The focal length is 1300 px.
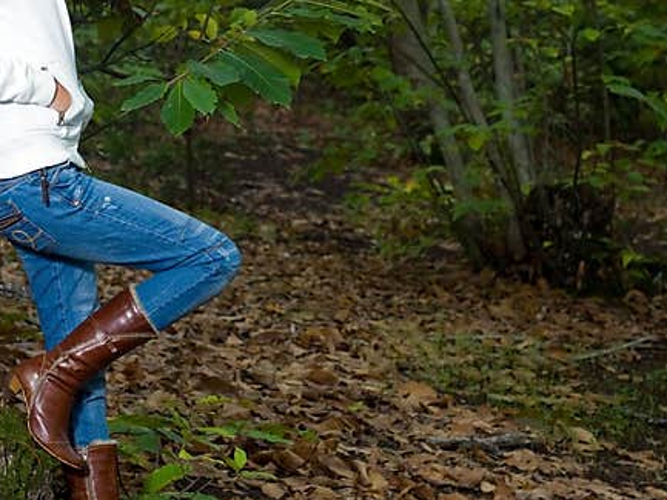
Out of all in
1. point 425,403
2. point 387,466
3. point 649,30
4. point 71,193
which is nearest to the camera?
point 71,193

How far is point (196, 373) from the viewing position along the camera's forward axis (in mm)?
5757

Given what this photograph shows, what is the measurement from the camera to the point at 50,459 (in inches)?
129

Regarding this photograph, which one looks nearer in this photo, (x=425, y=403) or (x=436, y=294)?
(x=425, y=403)

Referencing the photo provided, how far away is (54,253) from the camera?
329 centimetres

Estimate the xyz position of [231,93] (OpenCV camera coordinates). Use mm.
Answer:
(-287, -444, 3655)

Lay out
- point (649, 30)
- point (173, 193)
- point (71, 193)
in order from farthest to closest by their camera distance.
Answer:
point (173, 193) → point (649, 30) → point (71, 193)

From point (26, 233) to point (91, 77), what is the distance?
14.8 ft

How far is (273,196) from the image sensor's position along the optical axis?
11472mm

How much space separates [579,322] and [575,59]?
1641mm

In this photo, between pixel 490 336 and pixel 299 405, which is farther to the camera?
pixel 490 336

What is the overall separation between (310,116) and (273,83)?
11244 mm

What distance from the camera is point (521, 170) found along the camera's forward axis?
8.70m

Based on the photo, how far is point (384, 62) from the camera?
331 inches

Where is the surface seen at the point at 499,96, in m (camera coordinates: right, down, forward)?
(1.09, -1.01, 8.49)

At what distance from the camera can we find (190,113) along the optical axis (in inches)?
131

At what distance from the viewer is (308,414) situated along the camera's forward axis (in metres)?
5.41

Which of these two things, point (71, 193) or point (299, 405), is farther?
point (299, 405)

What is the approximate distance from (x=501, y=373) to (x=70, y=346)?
3.63m

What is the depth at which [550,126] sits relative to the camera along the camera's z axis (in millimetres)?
8867

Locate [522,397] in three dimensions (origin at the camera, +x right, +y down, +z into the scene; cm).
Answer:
(88, 69, 612)

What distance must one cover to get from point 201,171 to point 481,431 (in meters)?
5.58

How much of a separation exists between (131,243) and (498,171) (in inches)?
216
